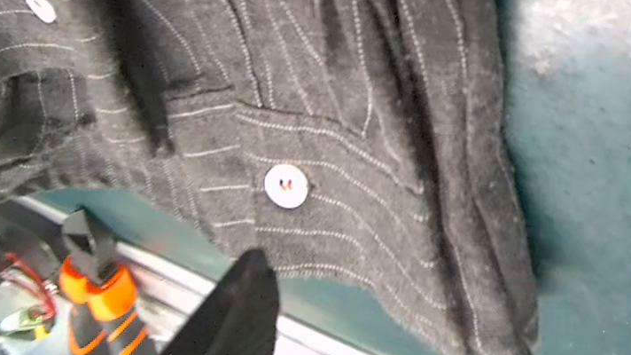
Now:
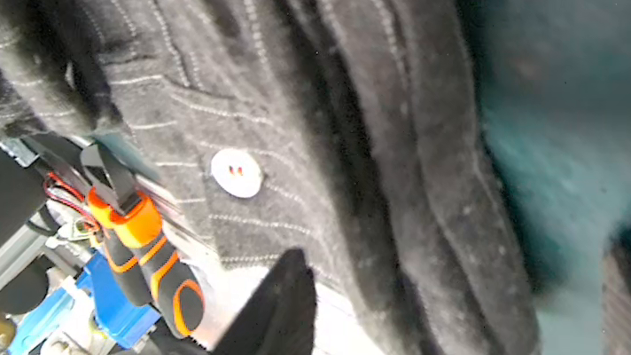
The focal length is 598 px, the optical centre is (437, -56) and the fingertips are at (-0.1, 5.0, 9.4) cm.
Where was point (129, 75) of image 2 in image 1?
[192, 108]
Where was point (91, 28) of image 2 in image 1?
[158, 70]
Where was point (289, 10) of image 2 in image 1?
[382, 27]
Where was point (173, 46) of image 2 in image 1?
[252, 73]
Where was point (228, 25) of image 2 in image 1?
[335, 39]
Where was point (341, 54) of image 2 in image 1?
[414, 59]
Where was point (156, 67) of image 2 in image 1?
[223, 96]
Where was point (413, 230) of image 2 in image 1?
[457, 194]
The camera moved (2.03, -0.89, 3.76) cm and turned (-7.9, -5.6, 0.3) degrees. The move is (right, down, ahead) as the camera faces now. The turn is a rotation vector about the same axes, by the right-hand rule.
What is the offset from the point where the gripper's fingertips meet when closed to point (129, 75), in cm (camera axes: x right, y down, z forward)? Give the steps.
Match in image 1: (192, 108)
Lens distortion: small
Corrected for the turn = (192, 108) rotated by (7.9, 5.6, -0.3) degrees = (264, 19)
Parallax in x = 264 - 129 = 135 px
Pixels from centre = 264 - 437 = -173 px
Depth = (focal length · move right - pixels from centre · move ahead) / parallax = (598 · 2.03 - (-173) · 3.76) / 135 = (1213.94 - (-650.48)) / 135 = 1864.42 / 135 = 13.8 cm
Right of the camera = (x - centre x) · depth / focal length = (129 - 437) · 13.8 / 598 = -7.1 cm
Down from the camera = (y - centre y) · depth / focal length = (75 - (-56)) · 13.8 / 598 = 3.0 cm
From the fingertips = (right, down, depth) - fingertips = (-7.1, 3.0, 13.8) - (-0.1, 5.0, 9.4) = (-7.0, -2.0, 4.4) cm
Between the fingers? no
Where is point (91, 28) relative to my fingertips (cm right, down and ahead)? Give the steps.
Match in image 1: (158, 70)
Lens distortion: small
Corrected for the turn = (158, 70) rotated by (7.9, 5.6, -0.3) degrees = (231, -16)
Parallax in x = 231 - 91 = 140 px
Pixels from centre = 231 - 437 = -206 px
Depth = (focal length · move right - pixels from centre · move ahead) / parallax = (598 · 2.03 - (-206) · 3.76) / 140 = (1213.94 - (-774.56)) / 140 = 1988.5 / 140 = 14.2 cm
Right of the camera = (x - centre x) · depth / focal length = (91 - 437) · 14.2 / 598 = -8.2 cm
Down from the camera = (y - centre y) · depth / focal length = (28 - (-56)) · 14.2 / 598 = 2.0 cm
From the fingertips = (right, down, depth) - fingertips = (-8.2, 2.0, 14.2) - (-0.1, 5.0, 9.4) = (-8.1, -3.0, 4.8) cm
Between the fingers? no
